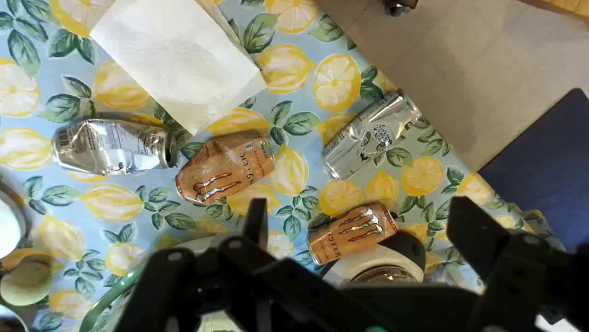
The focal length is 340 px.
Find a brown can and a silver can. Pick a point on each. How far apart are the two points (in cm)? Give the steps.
Brown can: pixel (232, 162), depth ~ 48.4 cm
Silver can: pixel (365, 139), depth ~ 49.2 cm
Offset across the image ~ 19.5 cm
Depth offset = 49.2 - 48.4 = 0.8 cm
Total distance = sqrt(offset across the image**2 + depth offset**2) = sqrt(19.5**2 + 0.8**2) = 19.5 cm
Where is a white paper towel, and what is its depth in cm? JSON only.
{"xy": [166, 42], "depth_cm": 44.3}
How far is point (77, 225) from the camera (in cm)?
55.0
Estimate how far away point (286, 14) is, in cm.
44.6
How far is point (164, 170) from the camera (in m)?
0.53
